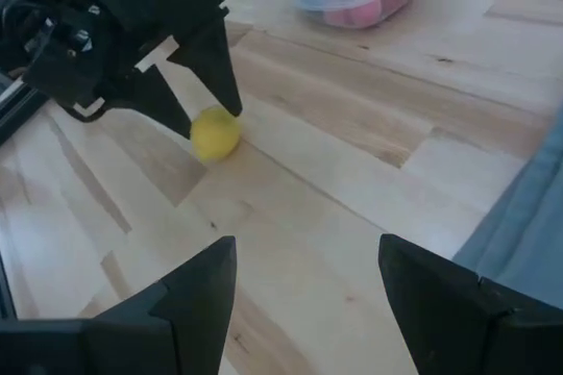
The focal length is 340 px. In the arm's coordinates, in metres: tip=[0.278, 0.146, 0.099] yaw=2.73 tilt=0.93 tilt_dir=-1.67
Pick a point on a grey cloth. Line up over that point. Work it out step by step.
Grey cloth: pixel (536, 248)
Where the gripper would land: (368, 310)
Error right in the image ~ 0.092 m
Error up in the image ~ 0.024 m
Image right, in the arm's axes = (cos(yaw), sin(yaw)) = (cos(2.73), sin(2.73)) = (-0.916, 0.400)
Image up, in the arm's axes = (-sin(yaw), cos(yaw)) = (-0.400, -0.916)
Move = error right * image right + error up * image up = 0.092 * (-0.916, 0.400) + 0.024 * (-0.400, -0.916) = (-0.094, 0.015) m
Target = tip + move = (0.278, 0.146) + (-0.094, 0.015) = (0.184, 0.161) m
Distance to move = sqrt((-0.094)**2 + 0.015**2) = 0.095 m
Lined up before moving (within 0.02 m)? 0.095 >= 0.02, so no
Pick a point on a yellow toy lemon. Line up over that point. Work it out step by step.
Yellow toy lemon: pixel (216, 126)
Where the gripper would land: (368, 310)
Error right in the image ~ -0.105 m
Error up in the image ~ 0.151 m
Image right, in the arm's axes = (cos(yaw), sin(yaw)) = (cos(2.73), sin(2.73)) = (-0.916, 0.400)
Image up, in the arm's axes = (-sin(yaw), cos(yaw)) = (-0.400, -0.916)
Move = error right * image right + error up * image up = -0.105 * (-0.916, 0.400) + 0.151 * (-0.400, -0.916) = (0.036, -0.180) m
Target = tip + move = (0.278, 0.146) + (0.036, -0.180) = (0.314, -0.034) m
Distance to move = sqrt(0.036**2 + (-0.180)**2) = 0.184 m
Lined up before moving (within 0.02 m)? 0.184 >= 0.02, so no
